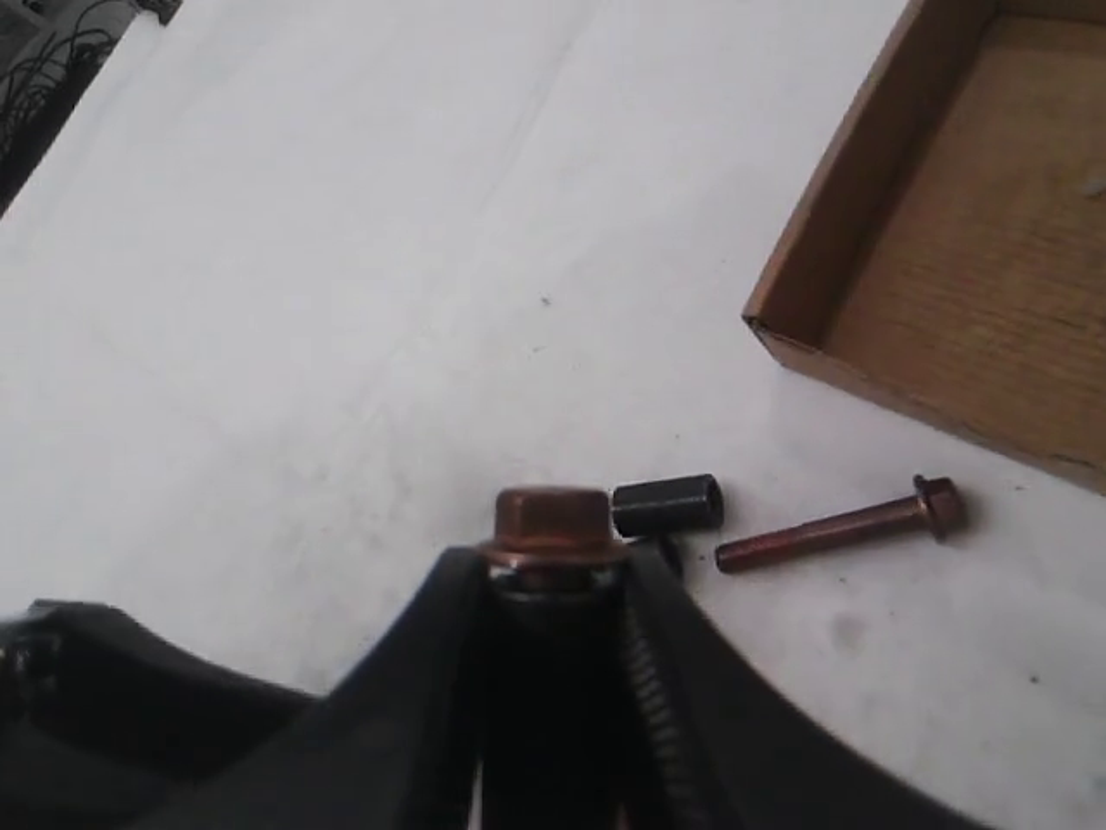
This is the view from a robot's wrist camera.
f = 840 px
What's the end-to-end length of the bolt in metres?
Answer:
0.015 metres
